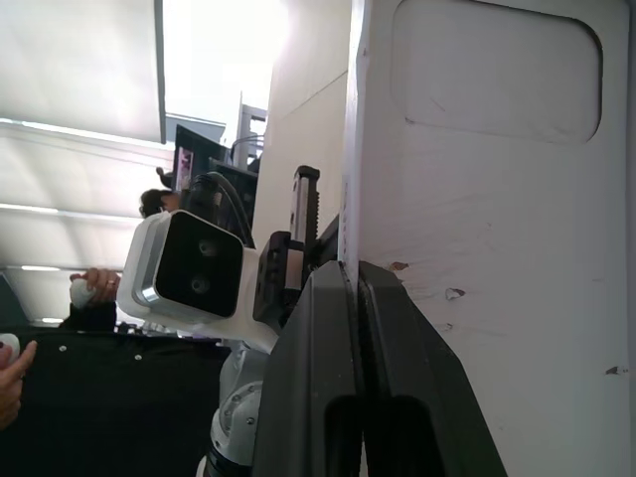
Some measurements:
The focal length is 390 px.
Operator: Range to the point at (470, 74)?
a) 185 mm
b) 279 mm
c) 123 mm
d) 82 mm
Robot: c)
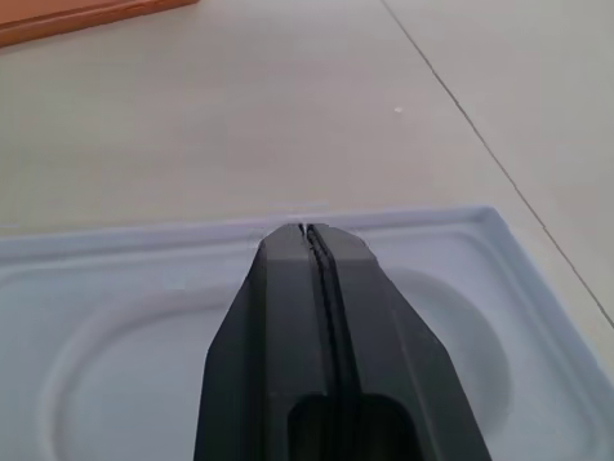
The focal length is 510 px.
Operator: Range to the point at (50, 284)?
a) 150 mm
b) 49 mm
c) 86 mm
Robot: a)
